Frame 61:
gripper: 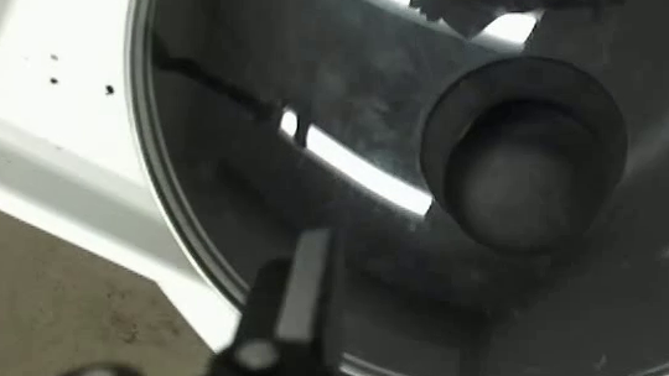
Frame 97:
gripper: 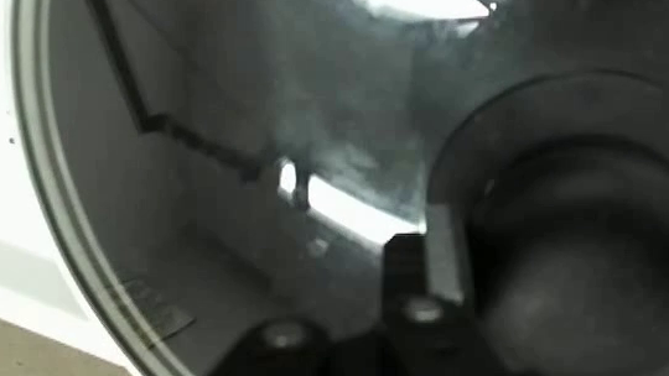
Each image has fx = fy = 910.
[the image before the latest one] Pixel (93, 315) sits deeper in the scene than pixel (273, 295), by 131.0 cm.
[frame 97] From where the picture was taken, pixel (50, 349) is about 139.7 cm away.
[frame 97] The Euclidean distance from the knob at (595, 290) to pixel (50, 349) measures 134.9 cm.
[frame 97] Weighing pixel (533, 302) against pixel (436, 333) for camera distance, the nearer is pixel (436, 333).
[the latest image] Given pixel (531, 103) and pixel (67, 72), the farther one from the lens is pixel (67, 72).
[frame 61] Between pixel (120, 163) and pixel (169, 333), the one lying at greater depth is pixel (169, 333).
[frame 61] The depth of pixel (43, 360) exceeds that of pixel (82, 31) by 107.0 cm.
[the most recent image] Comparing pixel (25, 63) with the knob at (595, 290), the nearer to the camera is the knob at (595, 290).
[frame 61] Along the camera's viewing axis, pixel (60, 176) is 46.5 cm out.
